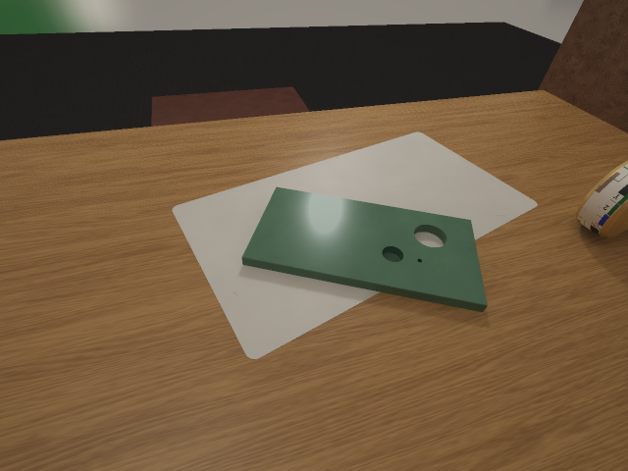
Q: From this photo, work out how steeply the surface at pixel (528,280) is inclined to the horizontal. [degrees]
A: 0 degrees
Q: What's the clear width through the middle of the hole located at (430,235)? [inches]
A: 1.3 inches
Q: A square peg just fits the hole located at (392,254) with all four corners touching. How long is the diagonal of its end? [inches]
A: 0.8 inches
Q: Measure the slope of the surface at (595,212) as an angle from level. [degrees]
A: 81 degrees
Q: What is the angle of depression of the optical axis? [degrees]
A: 45 degrees
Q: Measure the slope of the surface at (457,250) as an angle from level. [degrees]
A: 0 degrees
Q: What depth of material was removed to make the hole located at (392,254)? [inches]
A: 0.4 inches
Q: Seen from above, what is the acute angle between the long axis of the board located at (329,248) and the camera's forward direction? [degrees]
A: 81 degrees
